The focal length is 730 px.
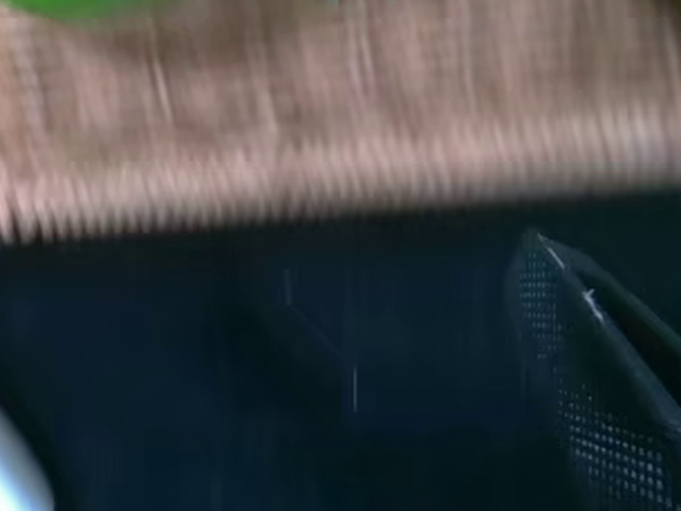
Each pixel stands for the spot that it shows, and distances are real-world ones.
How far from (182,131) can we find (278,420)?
94mm

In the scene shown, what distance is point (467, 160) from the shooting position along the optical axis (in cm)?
15.1

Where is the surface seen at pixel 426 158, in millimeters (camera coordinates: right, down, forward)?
(16, -19, 149)

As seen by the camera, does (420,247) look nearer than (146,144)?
No

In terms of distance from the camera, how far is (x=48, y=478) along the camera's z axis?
0.219 m

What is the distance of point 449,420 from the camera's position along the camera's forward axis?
236 mm

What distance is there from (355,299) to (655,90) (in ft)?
0.324

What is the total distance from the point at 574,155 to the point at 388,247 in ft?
0.248

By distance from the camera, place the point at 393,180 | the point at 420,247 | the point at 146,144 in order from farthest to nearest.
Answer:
1. the point at 420,247
2. the point at 146,144
3. the point at 393,180

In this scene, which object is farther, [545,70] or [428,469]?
[428,469]

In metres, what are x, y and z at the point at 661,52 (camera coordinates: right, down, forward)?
(0.084, -0.054, 0.218)

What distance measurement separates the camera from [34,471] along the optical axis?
0.704ft

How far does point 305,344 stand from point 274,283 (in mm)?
21

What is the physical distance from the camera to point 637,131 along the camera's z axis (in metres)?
0.160

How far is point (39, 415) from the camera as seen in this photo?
215 mm

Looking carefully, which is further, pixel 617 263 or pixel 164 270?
pixel 617 263

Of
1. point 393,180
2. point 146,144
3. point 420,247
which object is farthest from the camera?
point 420,247

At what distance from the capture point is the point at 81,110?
0.643 ft

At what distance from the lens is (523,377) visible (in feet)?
0.777

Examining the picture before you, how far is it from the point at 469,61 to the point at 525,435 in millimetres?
115

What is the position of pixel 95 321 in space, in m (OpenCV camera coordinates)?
(-0.075, 0.020, 0.213)

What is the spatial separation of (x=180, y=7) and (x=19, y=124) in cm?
5.5

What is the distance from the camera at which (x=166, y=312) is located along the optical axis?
21.6 centimetres
